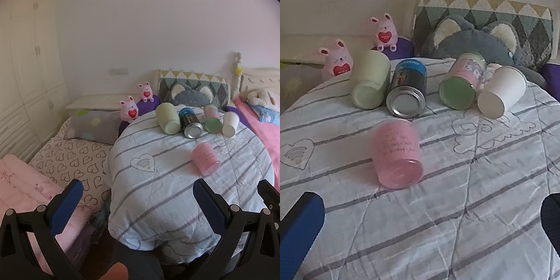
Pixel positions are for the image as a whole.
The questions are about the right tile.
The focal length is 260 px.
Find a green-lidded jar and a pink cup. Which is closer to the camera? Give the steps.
Green-lidded jar: at (462, 82), depth: about 43.8 cm
Pink cup: at (396, 156), depth: about 29.4 cm
Comparison: 29.4 < 43.8
Answer: pink cup
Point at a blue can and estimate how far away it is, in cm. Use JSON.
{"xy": [407, 88], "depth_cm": 41.2}
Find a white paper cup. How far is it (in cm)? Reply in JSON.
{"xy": [501, 91], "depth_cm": 42.3}
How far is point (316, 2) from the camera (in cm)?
150.6
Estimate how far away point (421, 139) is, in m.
0.40
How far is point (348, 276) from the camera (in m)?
0.22
